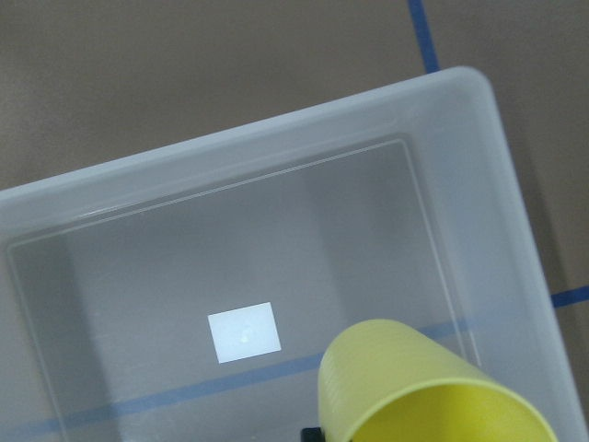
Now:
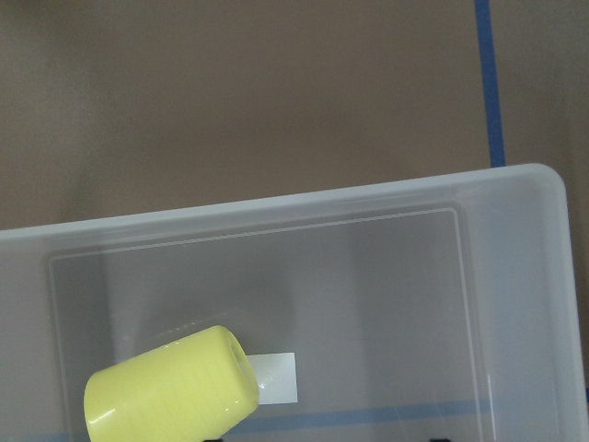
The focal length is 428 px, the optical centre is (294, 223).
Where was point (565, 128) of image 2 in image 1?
[497, 45]
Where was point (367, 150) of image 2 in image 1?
[311, 93]
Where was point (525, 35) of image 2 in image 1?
out of view
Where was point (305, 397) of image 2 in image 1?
[287, 343]
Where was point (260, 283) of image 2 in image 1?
[226, 239]
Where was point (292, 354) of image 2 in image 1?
[268, 304]
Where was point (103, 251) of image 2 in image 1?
[61, 233]
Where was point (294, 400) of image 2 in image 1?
[278, 348]
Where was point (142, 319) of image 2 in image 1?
[112, 295]
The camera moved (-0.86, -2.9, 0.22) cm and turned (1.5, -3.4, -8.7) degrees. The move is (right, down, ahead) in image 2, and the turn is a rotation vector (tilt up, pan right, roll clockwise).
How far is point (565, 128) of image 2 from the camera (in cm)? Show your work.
In image 1: (497, 45)
Lens distortion: small
Corrected for the turn = (497, 45) rotated by (-1.5, 3.4, 8.7) degrees = (551, 88)
Shift in y = 88 - 128 = -40 px
Pixels from centre = 88 - 223 = -135 px
Depth = (focal length * move down - pixels from centre * move ahead) / shift = (428 * (-2.9) - (-135) * 0.22) / (-40) = (-1241.2 - (-29.7)) / (-40) = -1211.5 / (-40) = 30.3 cm
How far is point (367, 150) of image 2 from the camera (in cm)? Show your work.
In image 1: (311, 93)
Lens distortion: small
Corrected for the turn = (311, 93) rotated by (-1.5, 3.4, 8.7) degrees = (355, 110)
Shift in y = 110 - 150 = -40 px
Pixels from centre = 110 - 223 = -113 px
Depth = (focal length * move down - pixels from centre * move ahead) / shift = (428 * (-2.9) - (-113) * 0.22) / (-40) = (-1241.2 - (-24.86)) / (-40) = -1216.34 / (-40) = 30.4 cm
